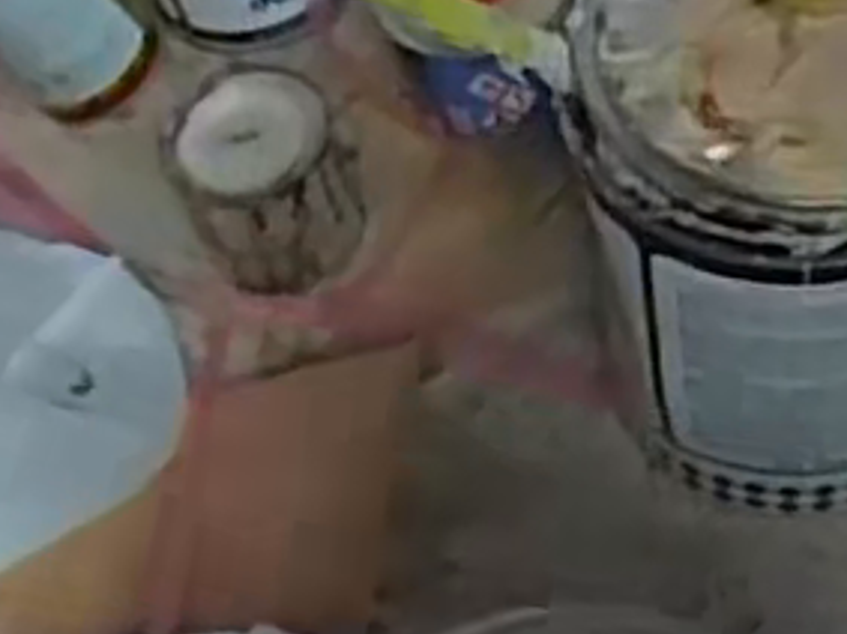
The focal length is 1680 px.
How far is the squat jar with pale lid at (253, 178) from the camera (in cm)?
74.6
